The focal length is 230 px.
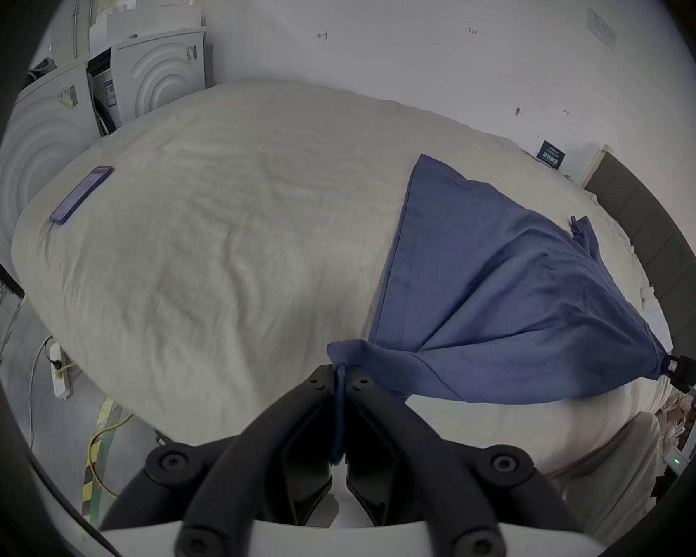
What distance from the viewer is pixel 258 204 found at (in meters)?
0.269

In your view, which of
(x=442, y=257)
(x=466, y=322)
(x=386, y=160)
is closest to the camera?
(x=466, y=322)

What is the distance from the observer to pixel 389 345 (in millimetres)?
192

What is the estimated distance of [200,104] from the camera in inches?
19.87

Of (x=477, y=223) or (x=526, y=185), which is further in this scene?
(x=526, y=185)

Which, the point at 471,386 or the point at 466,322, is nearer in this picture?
the point at 471,386

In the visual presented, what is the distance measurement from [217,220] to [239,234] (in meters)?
0.041

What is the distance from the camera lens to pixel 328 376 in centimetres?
9.7

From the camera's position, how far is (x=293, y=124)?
430 mm

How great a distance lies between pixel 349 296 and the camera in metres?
0.218

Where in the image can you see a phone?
[81,194]

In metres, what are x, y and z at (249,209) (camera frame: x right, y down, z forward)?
(-0.121, -0.084, 0.262)

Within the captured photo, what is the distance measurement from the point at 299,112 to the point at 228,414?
0.633m

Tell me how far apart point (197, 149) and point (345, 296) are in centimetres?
39.2

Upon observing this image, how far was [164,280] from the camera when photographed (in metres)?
0.189

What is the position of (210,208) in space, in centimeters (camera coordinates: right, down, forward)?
(-17.3, -8.7, 25.3)

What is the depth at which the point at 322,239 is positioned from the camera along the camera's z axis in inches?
9.97

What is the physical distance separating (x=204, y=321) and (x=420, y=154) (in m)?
0.480
